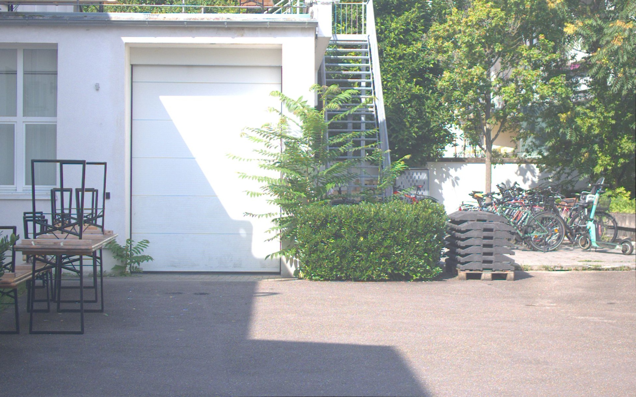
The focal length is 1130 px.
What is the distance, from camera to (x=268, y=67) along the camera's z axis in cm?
1846

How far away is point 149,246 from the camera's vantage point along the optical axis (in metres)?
18.3

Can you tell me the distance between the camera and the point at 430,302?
13.6 metres

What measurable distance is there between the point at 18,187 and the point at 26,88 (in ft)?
5.17

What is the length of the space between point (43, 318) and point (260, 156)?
24.6ft

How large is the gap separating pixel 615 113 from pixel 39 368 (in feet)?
61.2

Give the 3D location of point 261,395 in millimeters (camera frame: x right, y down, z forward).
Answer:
(-363, 1339, 7603)

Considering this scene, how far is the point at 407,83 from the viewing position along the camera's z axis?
28.7 m

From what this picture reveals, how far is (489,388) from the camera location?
8.08 metres

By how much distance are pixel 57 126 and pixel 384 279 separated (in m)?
6.17

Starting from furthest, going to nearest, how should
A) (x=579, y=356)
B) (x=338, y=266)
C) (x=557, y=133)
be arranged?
(x=557, y=133)
(x=338, y=266)
(x=579, y=356)

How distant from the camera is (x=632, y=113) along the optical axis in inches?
1027

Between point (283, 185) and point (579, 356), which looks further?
point (283, 185)

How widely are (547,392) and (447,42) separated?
17.1m

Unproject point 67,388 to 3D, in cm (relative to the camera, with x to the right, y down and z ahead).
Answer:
(-169, 131, 774)

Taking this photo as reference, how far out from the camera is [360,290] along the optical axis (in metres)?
14.8

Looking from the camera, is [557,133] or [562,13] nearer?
[562,13]

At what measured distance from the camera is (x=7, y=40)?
17622 millimetres

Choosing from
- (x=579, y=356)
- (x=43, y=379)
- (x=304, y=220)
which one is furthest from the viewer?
(x=304, y=220)

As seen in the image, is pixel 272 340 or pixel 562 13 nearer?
pixel 272 340

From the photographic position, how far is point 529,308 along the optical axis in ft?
44.9

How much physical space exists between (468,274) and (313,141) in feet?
10.7

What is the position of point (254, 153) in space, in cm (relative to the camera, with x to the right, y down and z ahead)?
(-101, -67, 1847)
